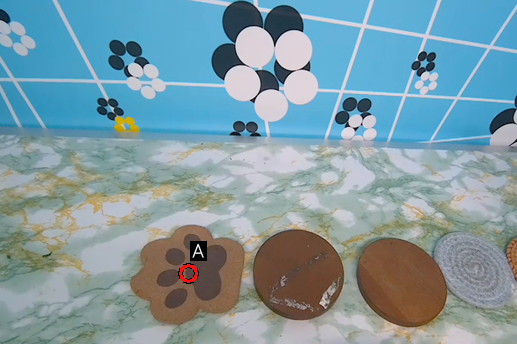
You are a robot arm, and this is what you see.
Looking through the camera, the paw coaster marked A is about 38.3 centimetres away.
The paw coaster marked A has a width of 11.4 centimetres.
